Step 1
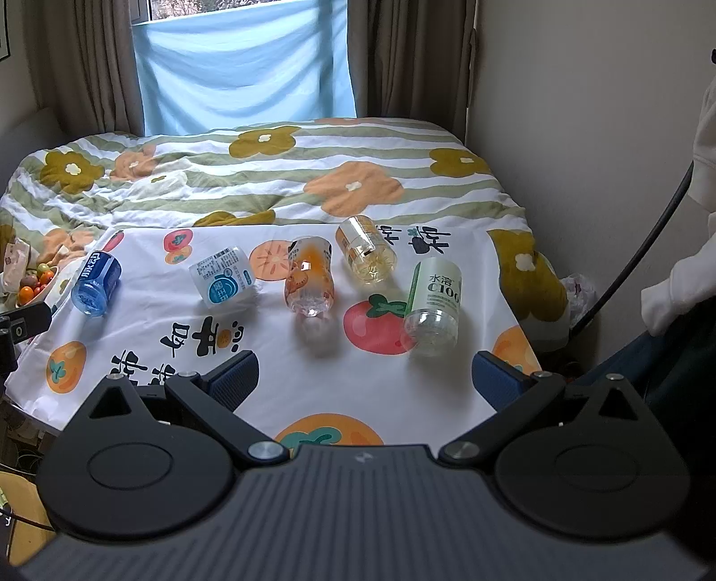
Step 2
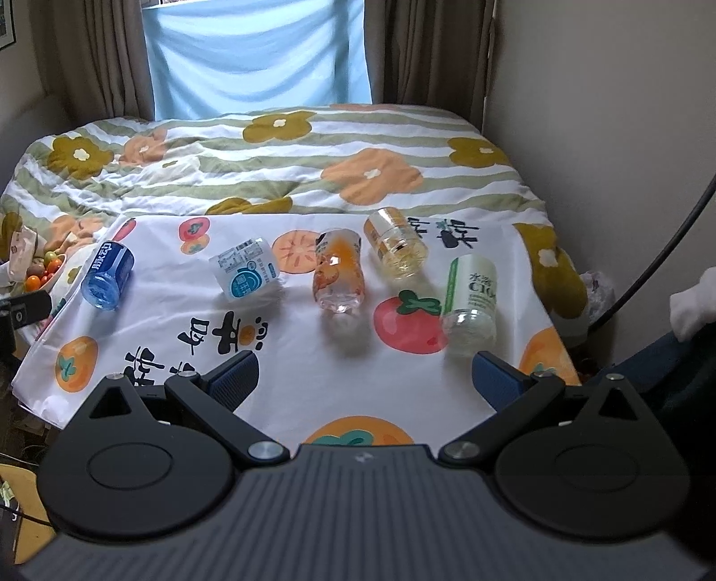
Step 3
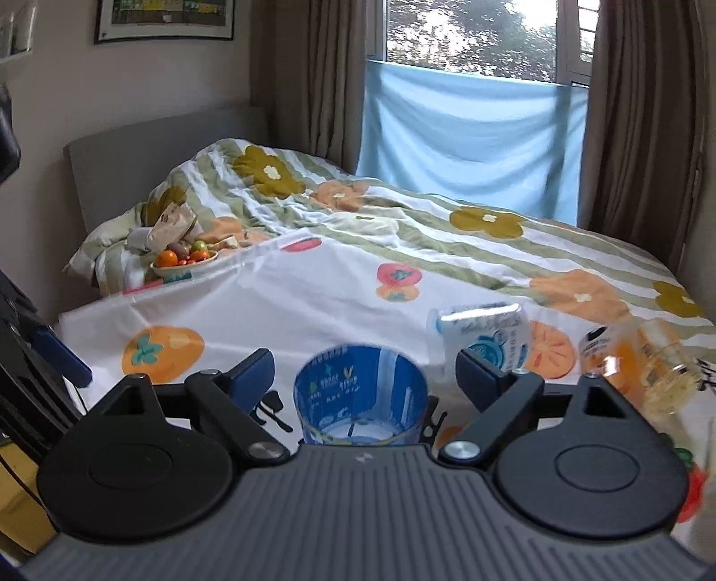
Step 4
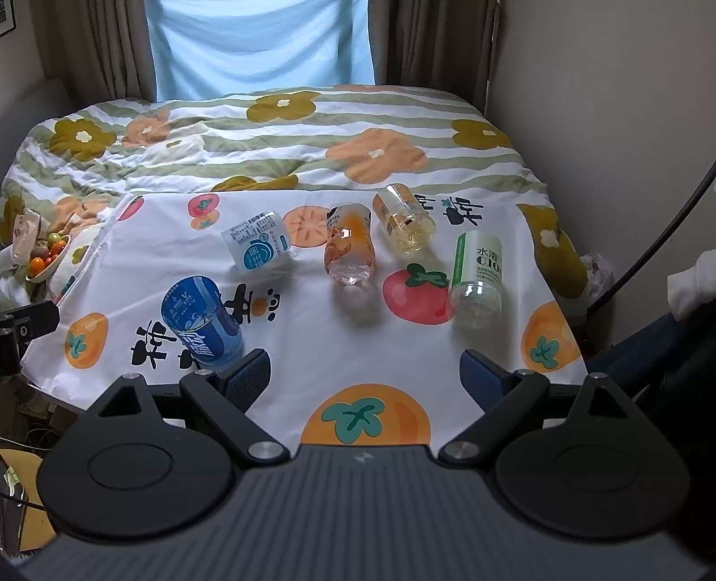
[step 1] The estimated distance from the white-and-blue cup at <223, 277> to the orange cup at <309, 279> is 11 cm.
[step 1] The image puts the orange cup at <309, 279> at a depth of 38 cm.
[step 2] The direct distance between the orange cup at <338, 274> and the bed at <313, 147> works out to 80 cm.
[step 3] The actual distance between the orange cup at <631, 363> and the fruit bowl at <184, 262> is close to 92 cm.
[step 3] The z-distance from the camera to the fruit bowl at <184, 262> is 80 cm.
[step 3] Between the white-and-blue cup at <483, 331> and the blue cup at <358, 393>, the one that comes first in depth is the blue cup.
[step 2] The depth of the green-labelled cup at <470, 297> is 34 cm.
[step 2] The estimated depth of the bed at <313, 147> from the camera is 103 cm.
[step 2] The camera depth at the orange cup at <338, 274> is 36 cm.
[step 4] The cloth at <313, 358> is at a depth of 35 cm.
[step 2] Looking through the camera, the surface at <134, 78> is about 115 cm away.
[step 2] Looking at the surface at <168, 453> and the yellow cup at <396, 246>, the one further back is the yellow cup at <396, 246>.
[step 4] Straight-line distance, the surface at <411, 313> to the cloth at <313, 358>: 12 cm.
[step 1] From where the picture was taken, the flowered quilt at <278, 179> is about 99 cm away.
